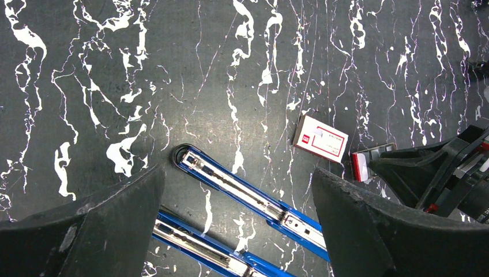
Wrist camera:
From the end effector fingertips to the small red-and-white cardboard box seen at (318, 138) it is 7.6 inches.
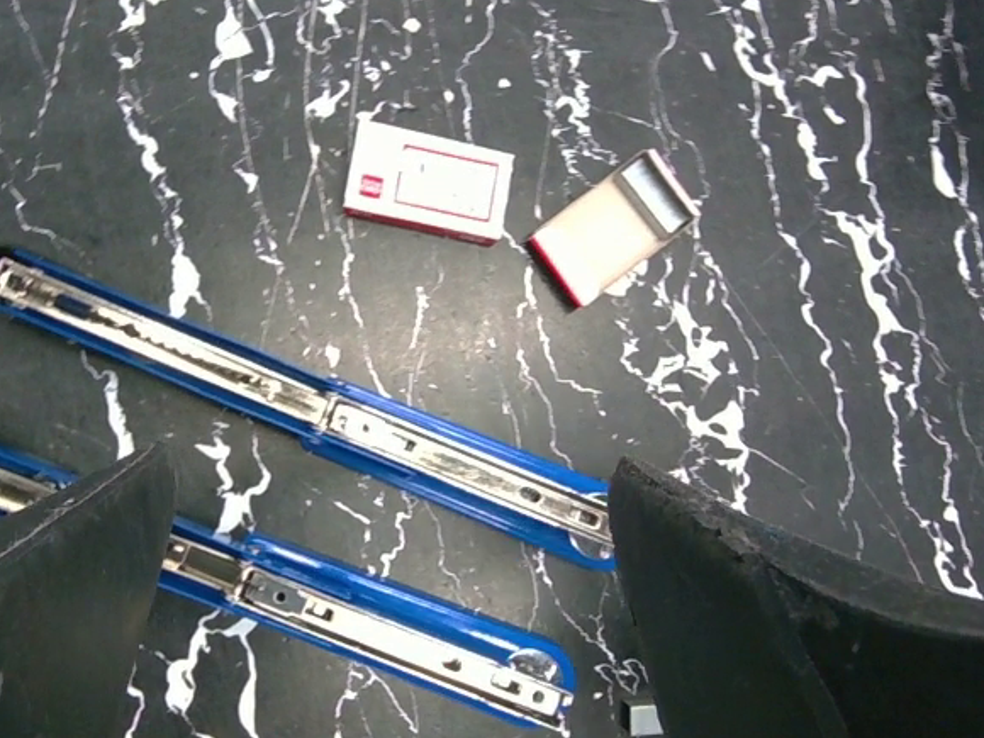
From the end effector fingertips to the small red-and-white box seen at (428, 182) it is 7.5 inches.
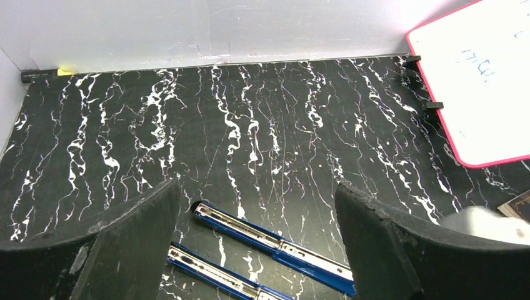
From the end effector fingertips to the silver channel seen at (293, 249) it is 10.4 inches.
